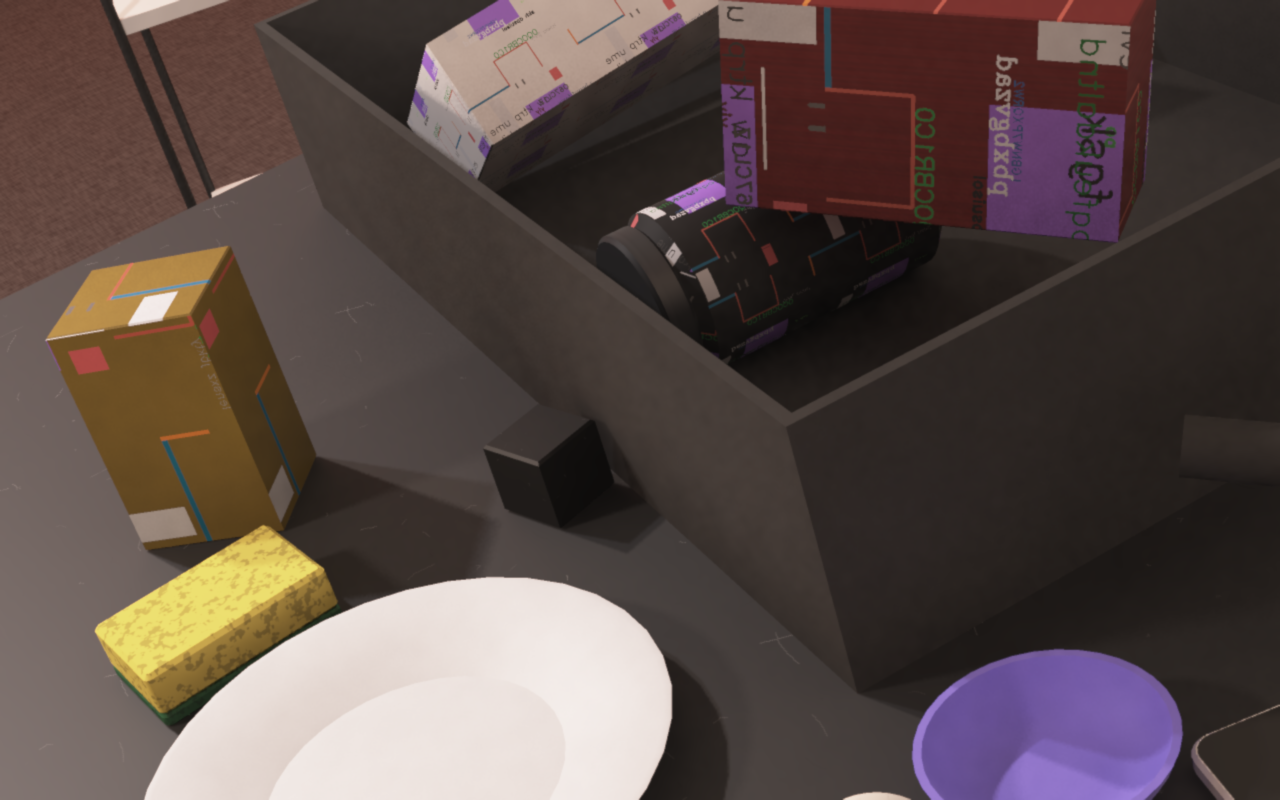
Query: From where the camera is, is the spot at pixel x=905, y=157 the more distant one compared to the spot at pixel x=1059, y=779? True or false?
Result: true
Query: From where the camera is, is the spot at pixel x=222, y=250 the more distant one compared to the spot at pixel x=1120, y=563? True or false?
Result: true
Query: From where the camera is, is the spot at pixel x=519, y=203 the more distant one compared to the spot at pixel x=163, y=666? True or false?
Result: true
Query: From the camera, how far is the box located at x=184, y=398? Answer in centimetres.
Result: 92.9
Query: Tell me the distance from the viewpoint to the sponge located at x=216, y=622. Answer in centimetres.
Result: 86.8
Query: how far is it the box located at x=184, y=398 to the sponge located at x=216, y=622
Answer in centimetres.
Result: 11.4
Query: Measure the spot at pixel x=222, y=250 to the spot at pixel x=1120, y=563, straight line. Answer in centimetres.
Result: 42.2
